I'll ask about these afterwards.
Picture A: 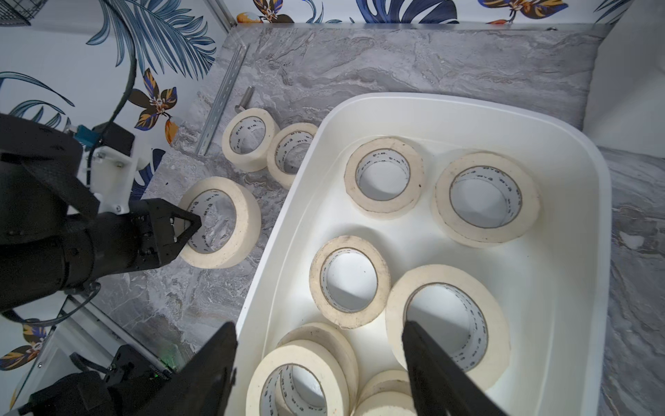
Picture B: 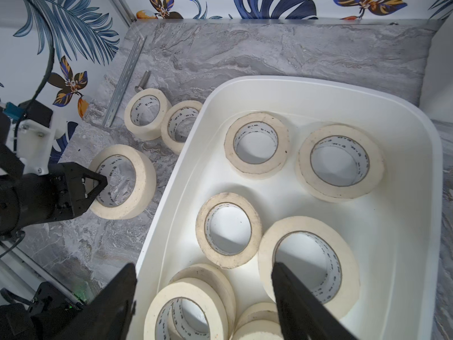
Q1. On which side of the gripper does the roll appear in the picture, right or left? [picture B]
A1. Right

